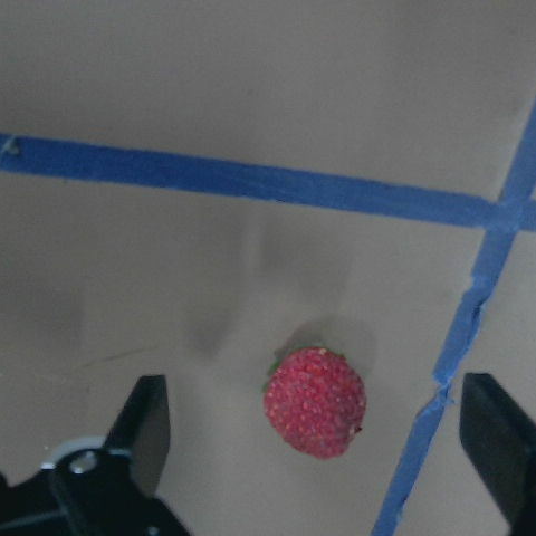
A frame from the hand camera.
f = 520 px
<question>What does the berry located at (315, 401) measure across? In m, please.</question>
<answer>0.030</answer>
